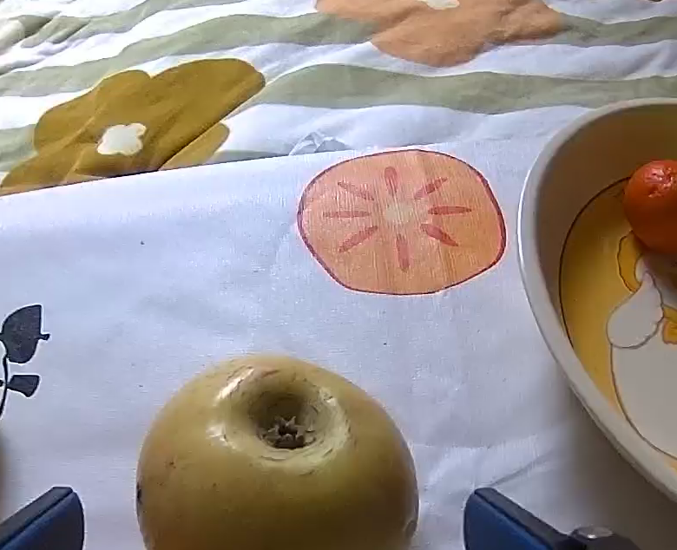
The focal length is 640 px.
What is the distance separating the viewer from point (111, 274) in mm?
243

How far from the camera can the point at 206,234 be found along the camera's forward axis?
25.4cm

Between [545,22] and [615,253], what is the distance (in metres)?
0.572

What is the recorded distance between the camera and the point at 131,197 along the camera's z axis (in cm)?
27.3

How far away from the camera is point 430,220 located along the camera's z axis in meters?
0.250

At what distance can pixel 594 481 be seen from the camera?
17.8 cm

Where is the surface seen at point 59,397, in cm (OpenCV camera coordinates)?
(-9.7, 4.2, 20.7)

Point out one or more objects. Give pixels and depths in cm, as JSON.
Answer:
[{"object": "duck bowl", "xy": [544, 260], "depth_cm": 20.2}, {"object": "yellow apple", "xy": [275, 494], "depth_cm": 10.5}]

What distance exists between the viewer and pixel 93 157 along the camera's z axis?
0.592 metres

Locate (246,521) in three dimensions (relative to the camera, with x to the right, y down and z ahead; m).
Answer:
(-0.015, 0.042, 0.104)

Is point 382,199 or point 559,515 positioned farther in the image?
point 382,199

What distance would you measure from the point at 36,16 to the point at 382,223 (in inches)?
31.79

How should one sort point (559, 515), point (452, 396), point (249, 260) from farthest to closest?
point (249, 260) → point (452, 396) → point (559, 515)

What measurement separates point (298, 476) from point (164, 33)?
0.726 metres

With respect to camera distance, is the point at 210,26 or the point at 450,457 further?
the point at 210,26

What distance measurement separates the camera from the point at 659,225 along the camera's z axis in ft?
0.706

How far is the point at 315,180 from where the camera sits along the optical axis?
0.270 m

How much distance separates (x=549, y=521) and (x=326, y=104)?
487mm
